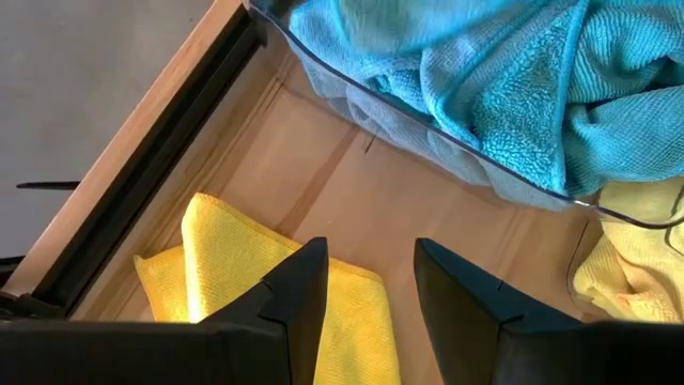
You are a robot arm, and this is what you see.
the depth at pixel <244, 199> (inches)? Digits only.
9.6

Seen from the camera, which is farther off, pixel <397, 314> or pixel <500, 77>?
pixel <397, 314>

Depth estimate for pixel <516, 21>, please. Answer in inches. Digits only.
6.7

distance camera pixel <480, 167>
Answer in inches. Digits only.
7.5

